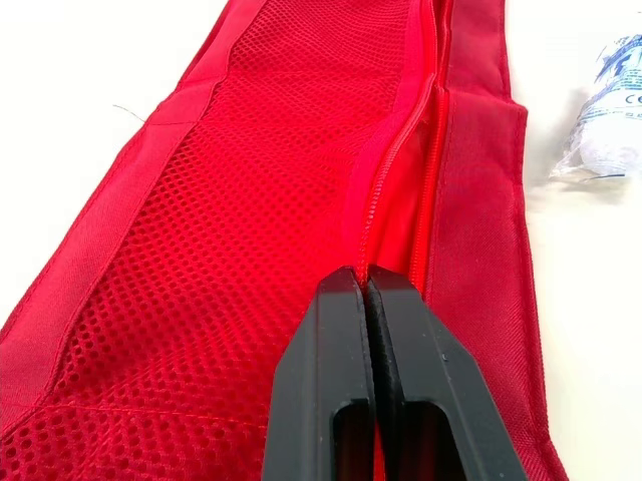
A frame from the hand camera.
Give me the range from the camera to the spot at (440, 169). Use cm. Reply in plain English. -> The camera is 15.0 cm from the spot at (440, 169).
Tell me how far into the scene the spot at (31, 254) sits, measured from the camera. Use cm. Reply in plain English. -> Approximately 16.2 cm.
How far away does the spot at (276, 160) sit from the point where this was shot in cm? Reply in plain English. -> Close to 15.0 cm.
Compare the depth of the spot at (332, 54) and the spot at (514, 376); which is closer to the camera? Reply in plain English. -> The spot at (514, 376) is in front.
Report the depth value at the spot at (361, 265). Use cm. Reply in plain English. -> Close to 9.8 cm.
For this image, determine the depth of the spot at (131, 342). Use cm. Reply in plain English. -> Looks like 11.4 cm.
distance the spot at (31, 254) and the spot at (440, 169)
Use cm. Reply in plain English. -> roughly 17.0 cm
